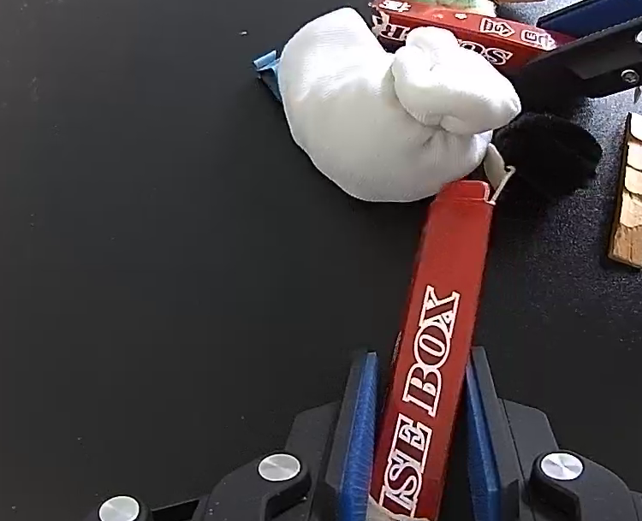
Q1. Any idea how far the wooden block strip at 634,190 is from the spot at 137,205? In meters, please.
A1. 0.155 meters

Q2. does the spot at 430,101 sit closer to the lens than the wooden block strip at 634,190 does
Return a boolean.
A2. True

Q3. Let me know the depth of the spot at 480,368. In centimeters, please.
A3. 10.8 centimeters

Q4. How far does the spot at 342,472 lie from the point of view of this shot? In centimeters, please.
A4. 8.1 centimeters

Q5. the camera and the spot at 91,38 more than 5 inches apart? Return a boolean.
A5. True

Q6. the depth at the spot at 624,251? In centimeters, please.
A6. 13.3 centimeters

